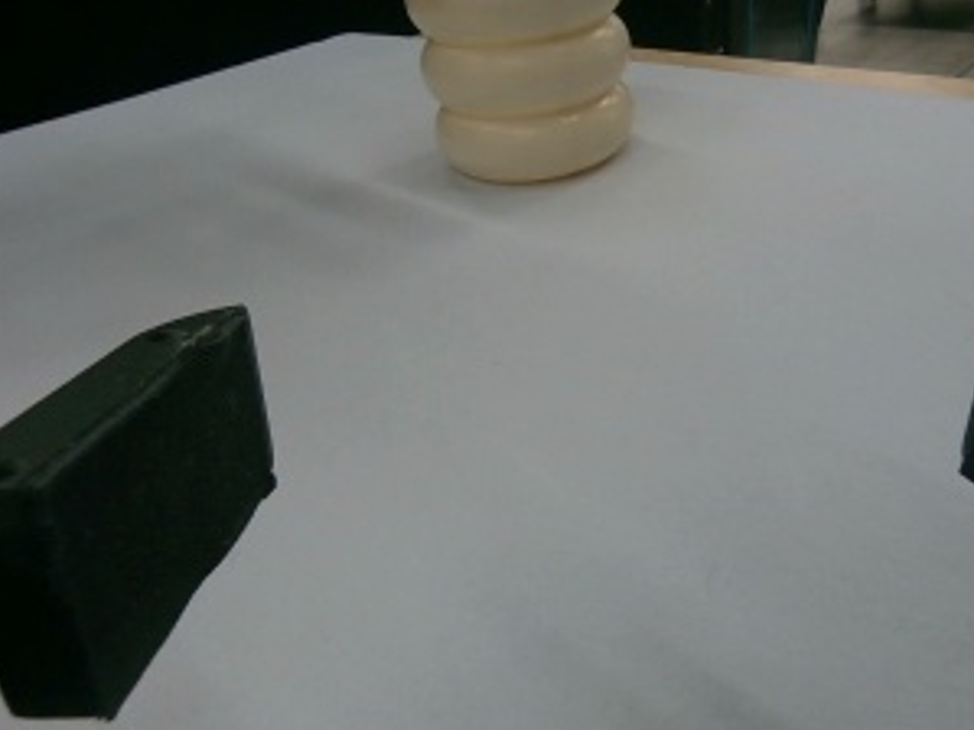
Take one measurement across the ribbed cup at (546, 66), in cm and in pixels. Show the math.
Actual span ~ 9.5 cm
Edge pixels: (421, 66), (623, 66)
Apparent span = 623 - 421 = 202 px
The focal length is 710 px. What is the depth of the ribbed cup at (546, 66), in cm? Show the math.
Depth = focal length * actual span / apparent span = 710 * 9.5 / 202 = 33.4 cm
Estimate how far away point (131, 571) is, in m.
0.07
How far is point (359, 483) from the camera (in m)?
0.19
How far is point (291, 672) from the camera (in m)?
0.15
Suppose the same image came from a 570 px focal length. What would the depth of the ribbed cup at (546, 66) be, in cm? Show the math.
Depth = focal length * actual span / apparent span = 570 * 9.5 / 202 = 26.8 cm
